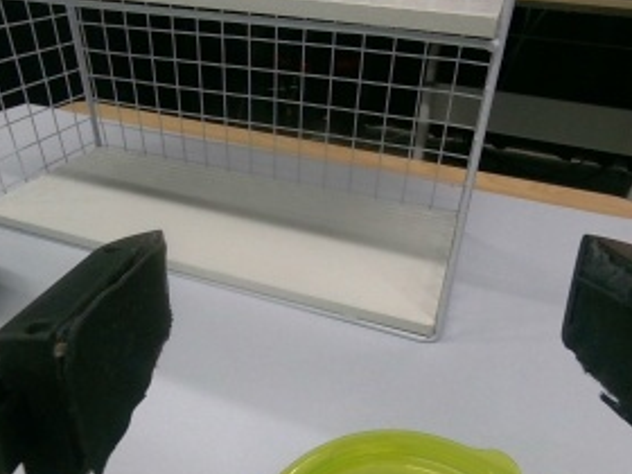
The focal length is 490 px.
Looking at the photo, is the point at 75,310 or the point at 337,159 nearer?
the point at 75,310

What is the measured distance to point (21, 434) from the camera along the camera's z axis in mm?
65

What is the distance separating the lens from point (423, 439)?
0.619 ft

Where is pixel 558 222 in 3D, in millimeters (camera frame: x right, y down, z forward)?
(232, -14, 467)

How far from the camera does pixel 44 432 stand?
6.6 cm

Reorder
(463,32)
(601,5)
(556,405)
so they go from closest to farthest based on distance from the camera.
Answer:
(463,32) < (556,405) < (601,5)

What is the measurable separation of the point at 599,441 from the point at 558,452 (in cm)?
2.6

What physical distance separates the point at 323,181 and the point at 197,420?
291 mm

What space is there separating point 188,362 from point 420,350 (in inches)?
5.75

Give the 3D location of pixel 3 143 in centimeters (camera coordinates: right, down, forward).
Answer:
(-36.4, -10.9, 56.8)

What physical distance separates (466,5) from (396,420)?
0.22m

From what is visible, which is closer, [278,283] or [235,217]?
[278,283]

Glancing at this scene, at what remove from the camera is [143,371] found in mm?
85

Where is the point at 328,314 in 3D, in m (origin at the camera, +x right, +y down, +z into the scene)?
(0.008, 0.053, 0.337)

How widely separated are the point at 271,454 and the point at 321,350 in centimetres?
7.8

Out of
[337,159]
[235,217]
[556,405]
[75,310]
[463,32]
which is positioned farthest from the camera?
[337,159]

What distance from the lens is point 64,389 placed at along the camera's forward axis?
0.209ft

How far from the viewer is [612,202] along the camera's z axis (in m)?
0.56

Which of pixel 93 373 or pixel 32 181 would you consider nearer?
pixel 93 373

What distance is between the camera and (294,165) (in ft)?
1.77

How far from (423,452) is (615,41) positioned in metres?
1.93

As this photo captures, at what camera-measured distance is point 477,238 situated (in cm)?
43.6

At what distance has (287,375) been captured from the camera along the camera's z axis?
0.29 m
